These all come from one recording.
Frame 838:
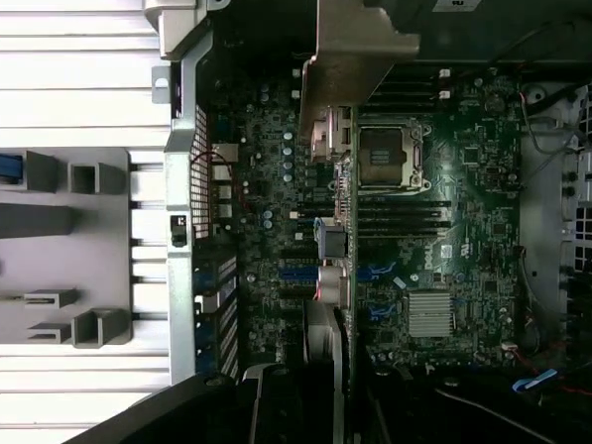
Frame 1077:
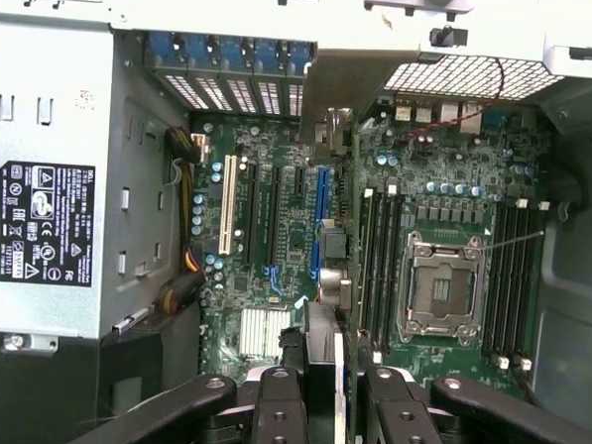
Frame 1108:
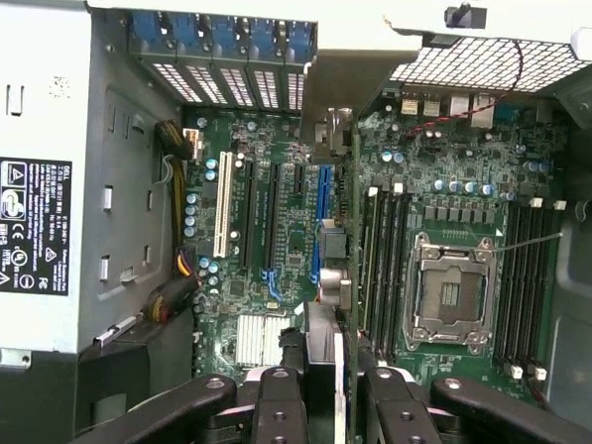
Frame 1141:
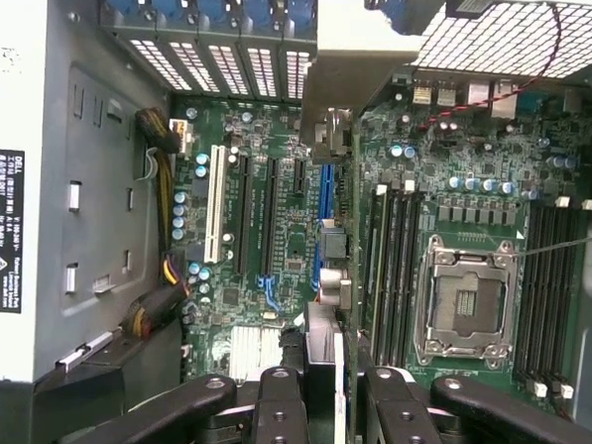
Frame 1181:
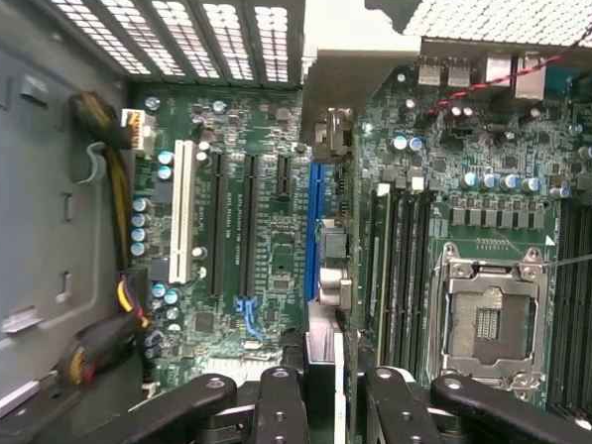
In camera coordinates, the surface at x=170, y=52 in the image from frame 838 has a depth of 248 mm.
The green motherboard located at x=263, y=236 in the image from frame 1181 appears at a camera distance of 248 mm.
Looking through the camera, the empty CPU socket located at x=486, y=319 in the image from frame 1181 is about 247 mm away.
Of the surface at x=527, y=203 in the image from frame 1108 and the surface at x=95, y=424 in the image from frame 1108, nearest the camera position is the surface at x=95, y=424 in the image from frame 1108.
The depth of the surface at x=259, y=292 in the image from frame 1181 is 248 mm.
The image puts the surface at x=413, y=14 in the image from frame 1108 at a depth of 179 mm.
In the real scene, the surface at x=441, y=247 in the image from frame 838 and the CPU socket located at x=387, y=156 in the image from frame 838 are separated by 108 mm, point to point.
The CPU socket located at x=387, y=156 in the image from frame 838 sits 388 mm from the camera.
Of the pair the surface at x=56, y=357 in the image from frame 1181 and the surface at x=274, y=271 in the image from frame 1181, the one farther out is the surface at x=274, y=271 in the image from frame 1181.
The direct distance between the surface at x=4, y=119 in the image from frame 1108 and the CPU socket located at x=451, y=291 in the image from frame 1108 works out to 325 mm.
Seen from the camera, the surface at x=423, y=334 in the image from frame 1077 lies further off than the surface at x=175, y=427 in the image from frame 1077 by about 265 mm.
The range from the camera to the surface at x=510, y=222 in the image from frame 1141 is 292 mm.
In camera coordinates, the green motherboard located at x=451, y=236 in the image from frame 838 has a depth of 391 mm.
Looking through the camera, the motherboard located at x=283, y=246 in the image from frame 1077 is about 352 mm away.
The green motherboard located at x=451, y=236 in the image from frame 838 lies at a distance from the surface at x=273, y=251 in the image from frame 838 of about 180 mm.
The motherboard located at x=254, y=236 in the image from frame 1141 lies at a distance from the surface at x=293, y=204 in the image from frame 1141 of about 39 mm.
